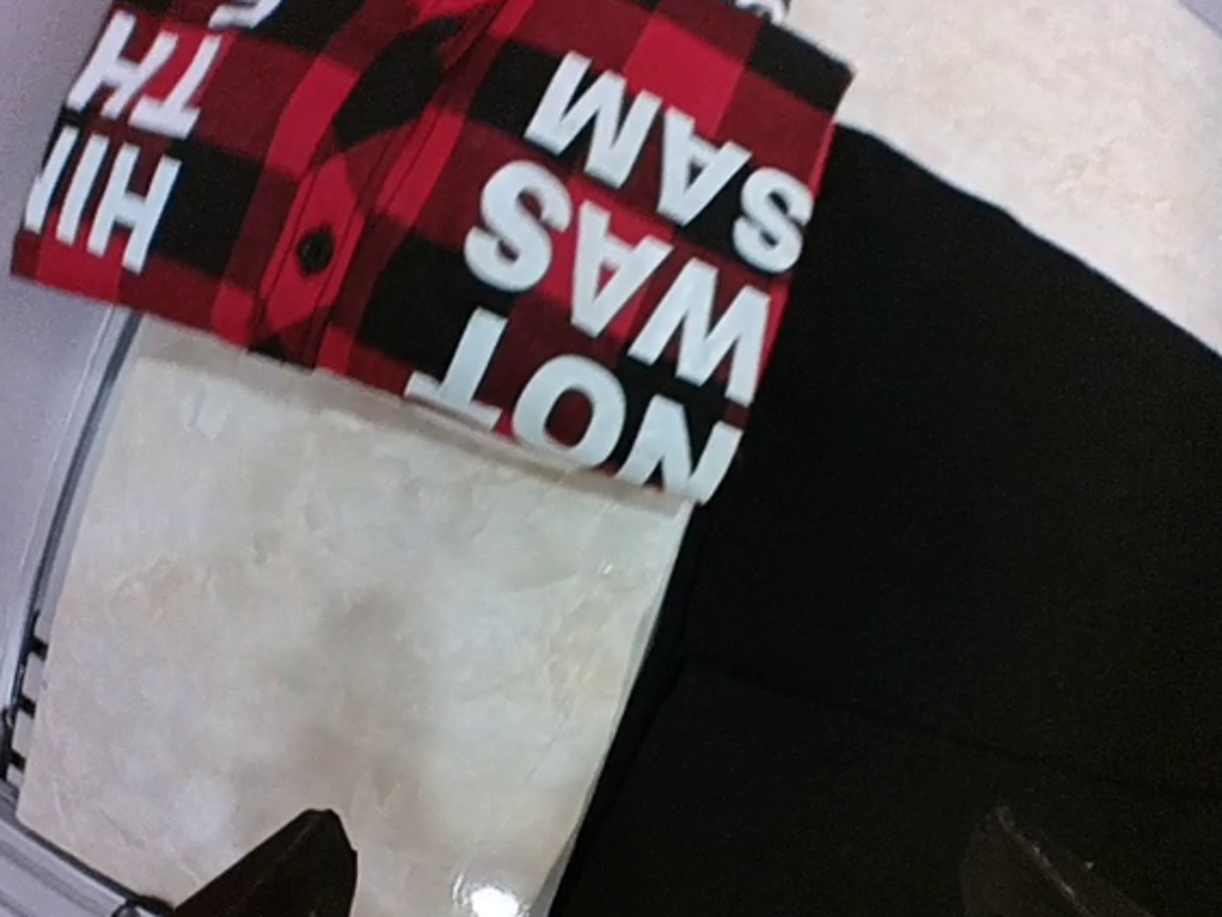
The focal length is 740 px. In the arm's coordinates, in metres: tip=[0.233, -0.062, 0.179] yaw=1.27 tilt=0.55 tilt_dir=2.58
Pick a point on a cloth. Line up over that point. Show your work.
Cloth: at (510, 202)
Going straight down, the gripper lands at: (583, 674)
Offset right in the picture: about -0.028 m
Offset up in the picture: about 0.148 m
Picture right, in the arm's axes = (cos(yaw), sin(yaw)) = (cos(1.27), sin(1.27)) = (0.296, 0.955)
Picture up, in the arm's axes = (-sin(yaw), cos(yaw)) = (-0.955, 0.296)
Move = offset right * picture right + offset up * picture up = -0.028 * (0.296, 0.955) + 0.148 * (-0.955, 0.296) = (-0.150, 0.017) m
Target = tip + move = (0.233, -0.062) + (-0.150, 0.017) = (0.083, -0.045) m
Distance to move = sqrt((-0.150)^2 + 0.017^2) = 0.151 m
Lined up before moving (within 0.02 m)? 0.151 >= 0.02, so no
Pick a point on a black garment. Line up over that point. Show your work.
Black garment: at (1023, 560)
Going straight down, the gripper lands at: (583, 674)
Offset right in the picture: about 0.188 m
Offset up in the picture: about 0.041 m
Picture right, in the arm's axes = (cos(yaw), sin(yaw)) = (cos(1.27), sin(1.27)) = (0.296, 0.955)
Picture up, in the arm's axes = (-sin(yaw), cos(yaw)) = (-0.955, 0.296)
Move = offset right * picture right + offset up * picture up = 0.188 * (0.296, 0.955) + 0.041 * (-0.955, 0.296) = (0.016, 0.192) m
Target = tip + move = (0.233, -0.062) + (0.016, 0.192) = (0.249, 0.130) m
Distance to move = sqrt(0.016^2 + 0.192^2) = 0.193 m
Lined up before moving (within 0.02 m)? 0.193 >= 0.02, so no
